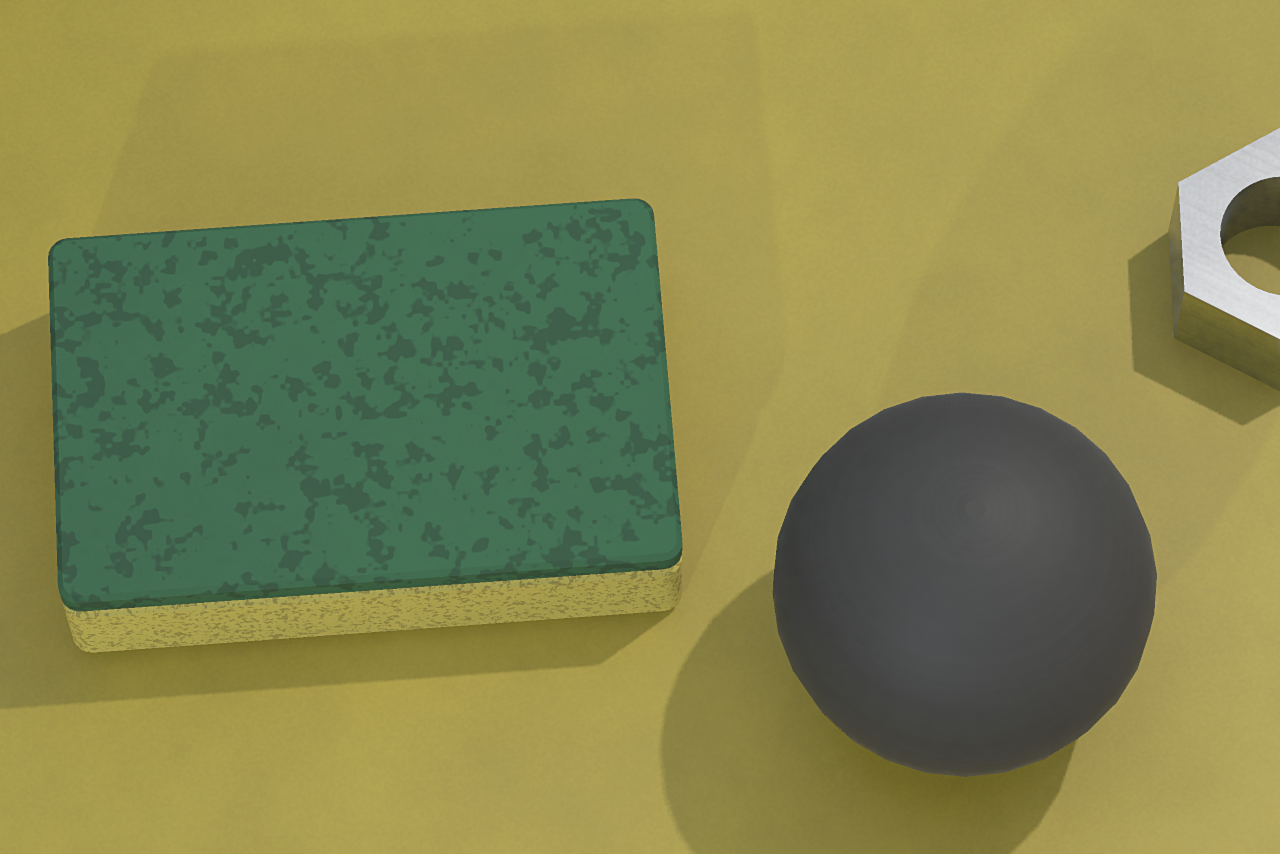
est. distance the sponge located at (362, 425) to the ball located at (964, 584) (mm): 120
the spot at (401, 528) distance from lens (mm): 859
distance camera to the ball located at (964, 584) (mm): 814
distance between the spot at (623, 215) and the spot at (1096, 202) (mm): 94
straight-line distance the spot at (1095, 561) to the spot at (157, 156) (mm): 208
distance camera to the sponge located at (362, 425) (mm): 867
the spot at (1096, 202) camera range (mm): 915
the spot at (879, 373) depth (mm): 901
